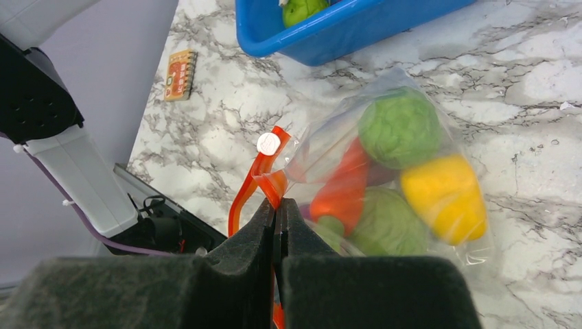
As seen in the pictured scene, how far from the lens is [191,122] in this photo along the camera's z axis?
59.7 centimetres

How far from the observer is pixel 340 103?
1.383ft

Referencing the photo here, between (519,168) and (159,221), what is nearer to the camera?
(519,168)

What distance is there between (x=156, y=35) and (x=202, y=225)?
477 millimetres

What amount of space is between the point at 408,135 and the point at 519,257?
17.4cm

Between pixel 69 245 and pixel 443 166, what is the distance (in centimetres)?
81.6

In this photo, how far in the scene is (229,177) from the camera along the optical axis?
0.522 metres

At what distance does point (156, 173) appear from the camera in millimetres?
638

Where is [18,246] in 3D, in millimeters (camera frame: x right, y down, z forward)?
(-579, 168, 620)

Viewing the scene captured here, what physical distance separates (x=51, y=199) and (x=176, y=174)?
0.297 m

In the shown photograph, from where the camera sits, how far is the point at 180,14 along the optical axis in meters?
0.667

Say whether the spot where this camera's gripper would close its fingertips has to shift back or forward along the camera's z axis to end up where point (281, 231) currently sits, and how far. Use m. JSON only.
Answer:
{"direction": "back", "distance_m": 0.051}

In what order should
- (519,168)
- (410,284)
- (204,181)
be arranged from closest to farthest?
1. (410,284)
2. (519,168)
3. (204,181)

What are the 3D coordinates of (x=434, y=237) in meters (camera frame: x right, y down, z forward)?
(0.135, 0.068, 0.282)

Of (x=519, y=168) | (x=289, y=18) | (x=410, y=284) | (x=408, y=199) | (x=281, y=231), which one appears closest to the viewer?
(x=410, y=284)

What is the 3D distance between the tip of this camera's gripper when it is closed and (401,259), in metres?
0.117

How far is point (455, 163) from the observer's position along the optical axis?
0.912 ft

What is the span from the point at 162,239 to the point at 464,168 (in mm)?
473

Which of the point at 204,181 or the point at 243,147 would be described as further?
the point at 204,181

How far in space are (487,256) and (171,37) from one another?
71.8 centimetres

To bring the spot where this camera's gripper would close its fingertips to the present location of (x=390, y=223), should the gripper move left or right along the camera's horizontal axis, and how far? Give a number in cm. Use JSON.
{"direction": "right", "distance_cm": 9.4}

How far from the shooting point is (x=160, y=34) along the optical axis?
0.708 m

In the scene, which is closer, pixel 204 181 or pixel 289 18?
pixel 289 18

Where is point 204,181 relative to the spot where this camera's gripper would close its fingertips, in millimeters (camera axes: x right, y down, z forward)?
(-159, 10, 406)

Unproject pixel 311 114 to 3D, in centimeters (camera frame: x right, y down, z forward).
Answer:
(2.7, -7.9, 44.8)

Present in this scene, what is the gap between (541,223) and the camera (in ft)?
0.952

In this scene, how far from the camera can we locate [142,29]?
26.56 inches
